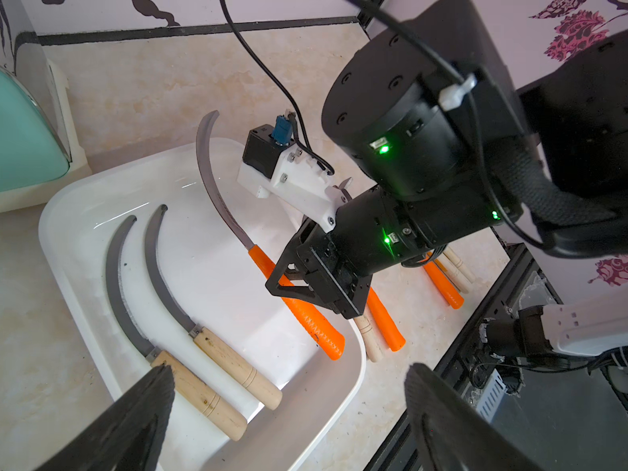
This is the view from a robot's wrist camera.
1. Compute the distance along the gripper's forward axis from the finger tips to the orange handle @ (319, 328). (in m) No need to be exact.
Roughly 0.14 metres
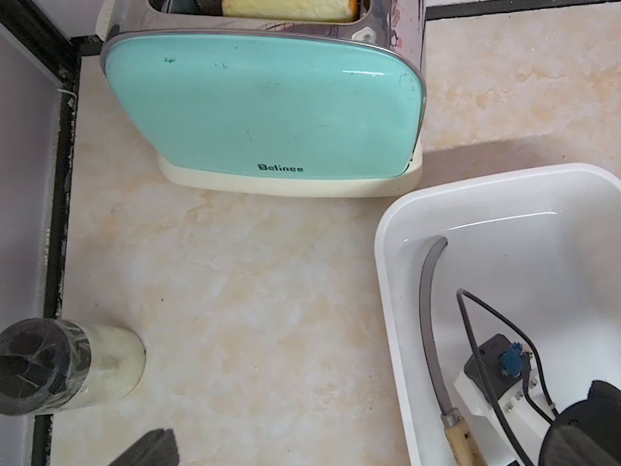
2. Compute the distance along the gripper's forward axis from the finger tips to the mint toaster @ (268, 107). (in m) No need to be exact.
Roughly 0.23 metres
